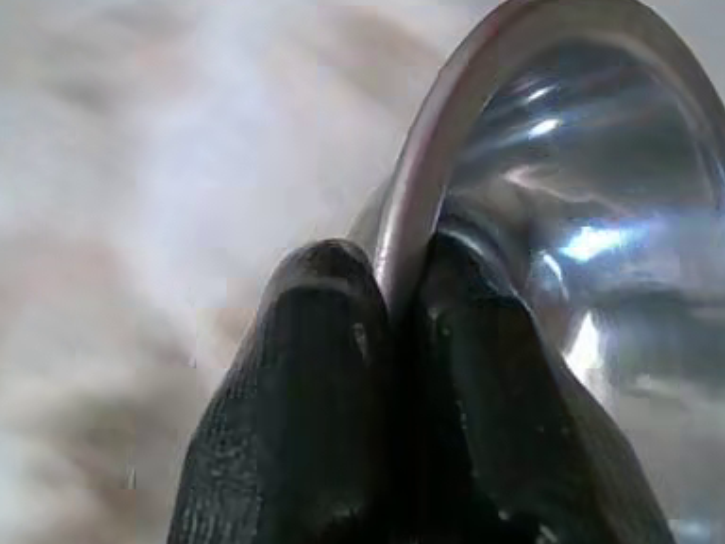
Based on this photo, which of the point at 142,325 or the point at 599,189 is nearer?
the point at 599,189

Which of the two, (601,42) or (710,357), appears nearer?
(601,42)

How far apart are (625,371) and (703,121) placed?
59 mm

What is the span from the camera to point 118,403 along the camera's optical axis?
962 millimetres

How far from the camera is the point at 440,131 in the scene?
0.09 metres

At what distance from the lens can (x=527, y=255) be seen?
0.17 meters

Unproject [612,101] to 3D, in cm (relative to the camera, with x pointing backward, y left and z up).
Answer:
(-15.3, -4.9, 3.4)

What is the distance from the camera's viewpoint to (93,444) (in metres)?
0.95

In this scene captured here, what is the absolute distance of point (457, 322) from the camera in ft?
0.24

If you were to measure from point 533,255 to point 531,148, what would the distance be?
27 millimetres

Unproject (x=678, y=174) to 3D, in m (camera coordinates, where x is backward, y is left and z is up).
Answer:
(-0.170, -0.069, 0.021)

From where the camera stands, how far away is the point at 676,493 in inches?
6.92

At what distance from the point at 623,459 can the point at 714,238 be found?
12.6cm

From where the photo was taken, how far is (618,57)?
0.460ft

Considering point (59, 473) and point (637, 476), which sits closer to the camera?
point (637, 476)

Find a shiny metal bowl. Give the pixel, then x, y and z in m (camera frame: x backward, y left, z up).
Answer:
(618,274), at (-0.181, -0.059, 0.000)

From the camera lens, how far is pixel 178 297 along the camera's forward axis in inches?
39.21
